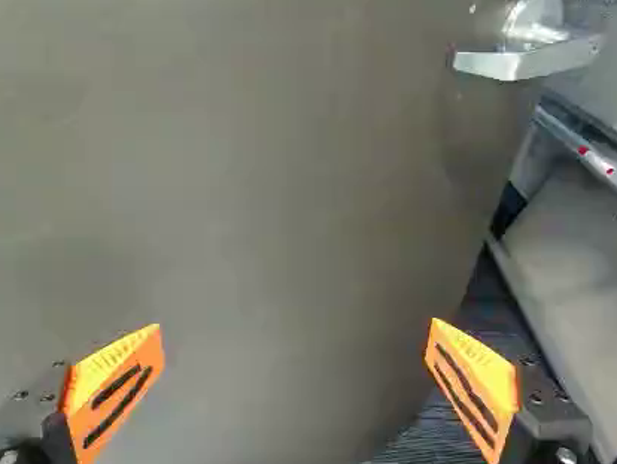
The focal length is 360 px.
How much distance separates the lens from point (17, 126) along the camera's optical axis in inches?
8.68

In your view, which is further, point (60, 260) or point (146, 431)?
point (146, 431)

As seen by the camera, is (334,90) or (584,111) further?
(584,111)

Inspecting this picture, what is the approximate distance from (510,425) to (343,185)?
0.295 m

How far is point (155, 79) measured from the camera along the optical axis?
9.76 inches

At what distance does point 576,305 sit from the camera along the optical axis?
1.113 meters

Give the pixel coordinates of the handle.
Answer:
(532, 45)

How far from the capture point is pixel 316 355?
0.546 m

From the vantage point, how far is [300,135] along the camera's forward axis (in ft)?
1.076

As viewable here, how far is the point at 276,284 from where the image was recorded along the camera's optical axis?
41.6 cm

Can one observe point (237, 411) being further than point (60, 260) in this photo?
Yes

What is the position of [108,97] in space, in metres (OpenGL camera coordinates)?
(-0.136, 0.090, -0.239)

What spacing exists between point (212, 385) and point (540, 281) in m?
1.254

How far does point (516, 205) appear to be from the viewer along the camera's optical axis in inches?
70.57

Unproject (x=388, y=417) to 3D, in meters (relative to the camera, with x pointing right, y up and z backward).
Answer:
(0.195, -0.456, -0.863)

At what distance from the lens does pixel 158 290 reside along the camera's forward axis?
339mm

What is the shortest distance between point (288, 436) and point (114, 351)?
0.599 metres

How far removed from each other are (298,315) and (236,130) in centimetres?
26.6
